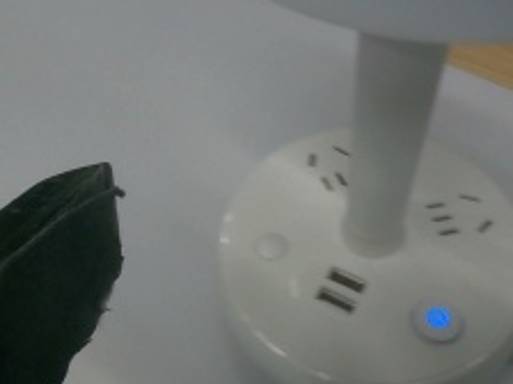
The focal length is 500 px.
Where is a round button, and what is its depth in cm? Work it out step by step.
Location: (436, 318)
Endpoints: (413, 321), (461, 321)
Apparent span = 461 - 413 = 48 px
Physical span ≈ 1.6 cm
Depth = focal length * physical span / apparent span = 500 * 1.6 / 48 = 16.7 cm
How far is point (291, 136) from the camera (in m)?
0.26
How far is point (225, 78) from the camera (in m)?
0.30
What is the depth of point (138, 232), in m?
0.22
